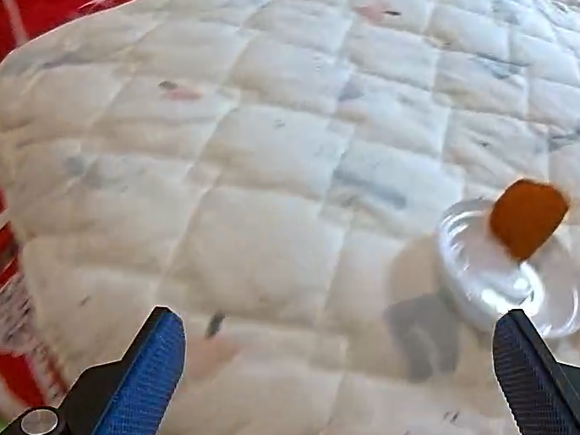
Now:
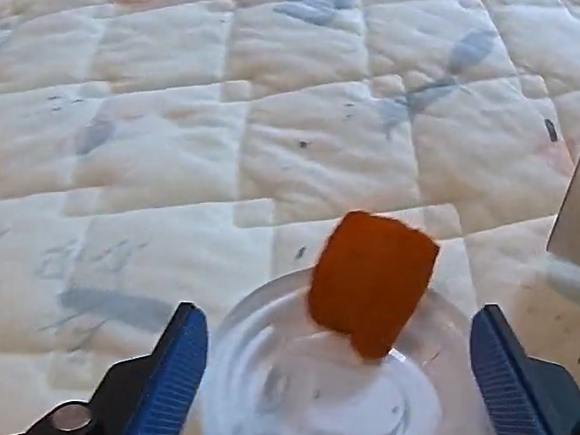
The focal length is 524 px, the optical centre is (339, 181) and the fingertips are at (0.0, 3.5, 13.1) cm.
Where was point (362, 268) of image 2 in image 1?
[527, 206]
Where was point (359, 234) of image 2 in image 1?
[526, 190]
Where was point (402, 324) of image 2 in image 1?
[536, 248]
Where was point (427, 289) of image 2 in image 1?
[551, 235]
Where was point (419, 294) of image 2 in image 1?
[548, 235]
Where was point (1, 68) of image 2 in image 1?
[267, 22]
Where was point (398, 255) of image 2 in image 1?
[548, 205]
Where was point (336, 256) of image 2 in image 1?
[511, 198]
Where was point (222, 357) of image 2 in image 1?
[443, 228]
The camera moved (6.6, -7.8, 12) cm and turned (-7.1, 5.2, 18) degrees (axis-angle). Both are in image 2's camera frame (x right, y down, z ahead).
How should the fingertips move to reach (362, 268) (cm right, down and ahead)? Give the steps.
In image 1: (527, 206)
Lens distortion: small
With the camera's turn undone = (527, 206) rotated by (7.1, -5.2, -18) degrees = (465, 91)
Disparity in y = 91 − 268 = -177 px
Pixels from centre = 91 − 181 = -90 px
Depth = (focal length × move down − pixels from centre × move ahead) ÷ disparity = (524 × (-7.8) − (-90) × 12) ÷ (-177) = (-4087.2 − (-1080)) ÷ (-177) = -3007.2 ÷ (-177) = 17.0 cm
Right of the camera = (x − centre x) × depth ÷ focal length = (362 − 339) × 17.0 ÷ 524 = 0.7 cm
Down from the camera = (y − centre y) × depth ÷ focal length = (268 − 181) × 17.0 ÷ 524 = 2.8 cm
From the fingertips = (right, down, depth) − fingertips = (0.7, 2.8, 17.0) − (0.0, 3.5, 13.1) = (0.7, -0.7, 3.9) cm
Is that point where the fingertips would close? no
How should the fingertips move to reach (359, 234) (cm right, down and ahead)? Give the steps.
In image 1: (526, 190)
Lens distortion: small
With the camera's turn undone = (526, 190) rotated by (7.1, -5.2, -18) degrees = (460, 76)
Disparity in y = 76 − 234 = -158 px
Pixels from centre = 76 − 181 = -105 px
Depth = (focal length × move down − pixels from centre × move ahead) ÷ disparity = (524 × (-7.8) − (-105) × 12) ÷ (-158) = (-4087.2 − (-1260)) ÷ (-158) = -2827.2 ÷ (-158) = 17.9 cm
Right of the camera = (x − centre x) × depth ÷ focal length = (359 − 339) × 17.9 ÷ 524 = 0.7 cm
Down from the camera = (y − centre y) × depth ÷ focal length = (234 − 181) × 17.9 ÷ 524 = 1.8 cm
From the fingertips = (right, down, depth) − fingertips = (0.7, 1.8, 17.9) − (0.0, 3.5, 13.1) = (0.7, -1.7, 4.8) cm
Is that point where the fingertips would close? no
